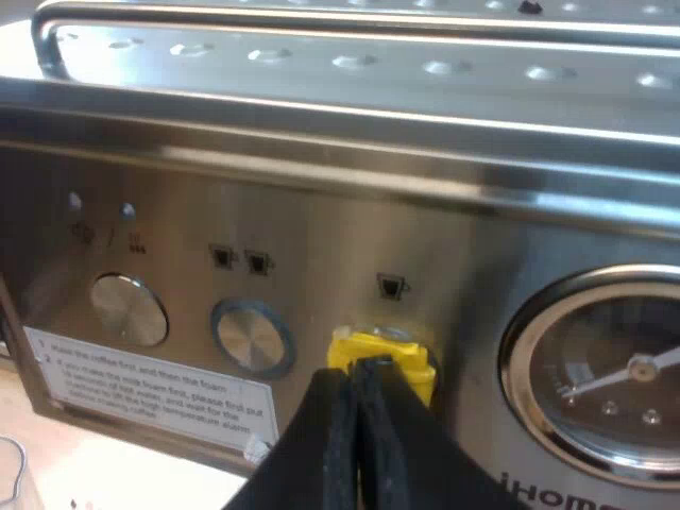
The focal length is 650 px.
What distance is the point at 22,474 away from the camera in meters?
0.44

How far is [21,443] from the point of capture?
465 millimetres

